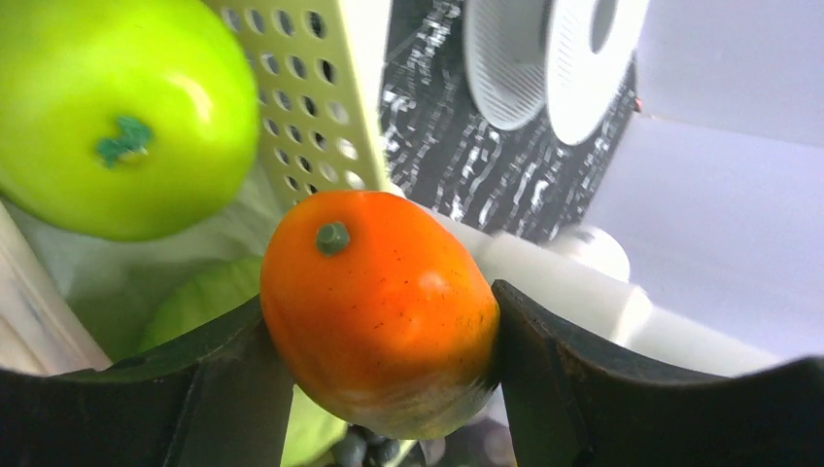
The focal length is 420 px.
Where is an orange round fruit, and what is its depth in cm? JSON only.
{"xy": [381, 306], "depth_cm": 9.5}
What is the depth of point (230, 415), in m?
0.083
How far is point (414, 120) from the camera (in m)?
0.295
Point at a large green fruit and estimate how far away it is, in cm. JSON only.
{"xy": [107, 112], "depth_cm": 9.5}
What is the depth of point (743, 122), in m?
0.670
